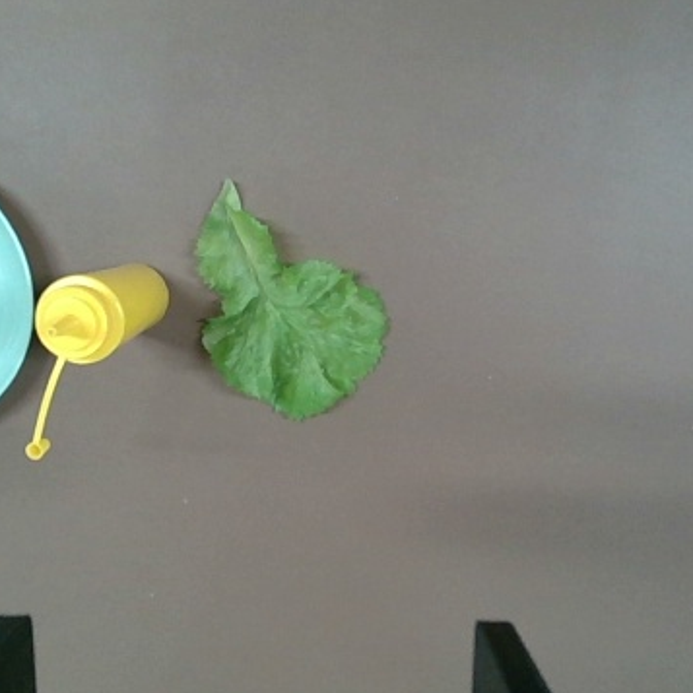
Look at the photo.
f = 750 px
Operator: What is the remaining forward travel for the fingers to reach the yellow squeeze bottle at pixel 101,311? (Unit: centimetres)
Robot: about 23.7 centimetres
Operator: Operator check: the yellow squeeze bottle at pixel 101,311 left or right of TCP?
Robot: left
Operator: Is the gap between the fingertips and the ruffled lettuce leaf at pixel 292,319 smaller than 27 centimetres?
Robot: no
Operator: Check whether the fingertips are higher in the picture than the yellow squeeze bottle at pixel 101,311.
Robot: no
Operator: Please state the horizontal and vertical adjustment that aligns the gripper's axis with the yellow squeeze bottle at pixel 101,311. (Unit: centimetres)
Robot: 9.5 centimetres left / 6.0 centimetres up
